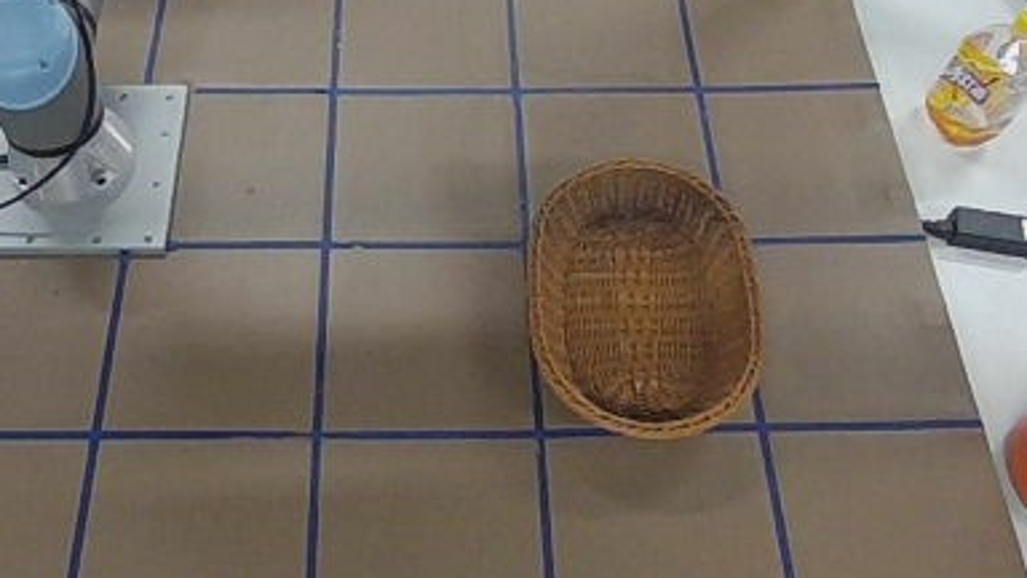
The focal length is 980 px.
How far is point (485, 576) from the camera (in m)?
0.989
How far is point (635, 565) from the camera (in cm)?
99.3
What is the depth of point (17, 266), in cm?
116.9
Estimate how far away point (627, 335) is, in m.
1.098
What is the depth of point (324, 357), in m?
1.111
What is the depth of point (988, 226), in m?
1.255
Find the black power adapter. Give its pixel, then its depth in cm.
(993, 231), 125.4 cm
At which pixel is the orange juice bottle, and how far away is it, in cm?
(990, 78), 126.1 cm
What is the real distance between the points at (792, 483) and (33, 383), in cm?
83.1
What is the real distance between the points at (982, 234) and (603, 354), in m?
0.560
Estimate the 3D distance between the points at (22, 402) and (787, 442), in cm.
83.6
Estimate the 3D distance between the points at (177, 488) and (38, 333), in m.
0.260
